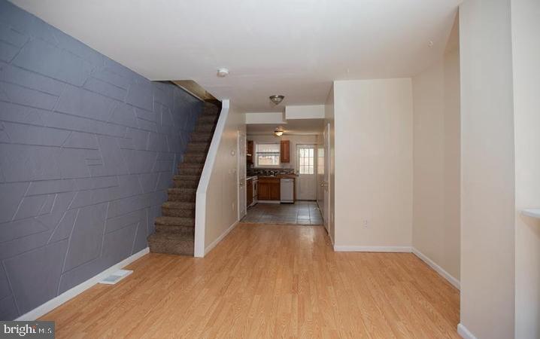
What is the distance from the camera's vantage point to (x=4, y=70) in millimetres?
1843

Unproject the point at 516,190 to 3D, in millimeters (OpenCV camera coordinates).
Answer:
(1352, 114, 1392)

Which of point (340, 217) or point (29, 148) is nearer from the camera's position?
point (29, 148)

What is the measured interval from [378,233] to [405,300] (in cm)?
140

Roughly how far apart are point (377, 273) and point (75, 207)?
3286 millimetres

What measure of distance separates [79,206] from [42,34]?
5.01 ft

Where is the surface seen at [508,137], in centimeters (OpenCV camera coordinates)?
(135, -18, 144)

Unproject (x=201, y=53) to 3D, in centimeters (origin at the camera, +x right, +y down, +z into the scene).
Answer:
(-73, -123, 271)

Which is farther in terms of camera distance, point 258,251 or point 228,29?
point 258,251

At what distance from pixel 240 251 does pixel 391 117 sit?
9.55ft

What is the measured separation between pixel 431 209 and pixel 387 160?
2.82 ft

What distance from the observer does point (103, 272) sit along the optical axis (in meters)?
2.80

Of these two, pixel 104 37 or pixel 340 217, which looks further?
pixel 340 217

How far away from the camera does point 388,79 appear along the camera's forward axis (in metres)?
3.59

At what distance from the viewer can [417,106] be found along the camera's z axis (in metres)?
3.42

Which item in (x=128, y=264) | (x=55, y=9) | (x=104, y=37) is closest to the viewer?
(x=55, y=9)

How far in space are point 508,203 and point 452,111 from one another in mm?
1625

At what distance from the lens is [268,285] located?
2.65m

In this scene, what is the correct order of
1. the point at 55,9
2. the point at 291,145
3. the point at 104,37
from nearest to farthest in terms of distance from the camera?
the point at 55,9, the point at 104,37, the point at 291,145

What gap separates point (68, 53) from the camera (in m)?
2.34

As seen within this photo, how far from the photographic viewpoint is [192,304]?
230 cm

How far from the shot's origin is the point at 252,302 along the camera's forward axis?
233cm

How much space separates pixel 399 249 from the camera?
3654 mm
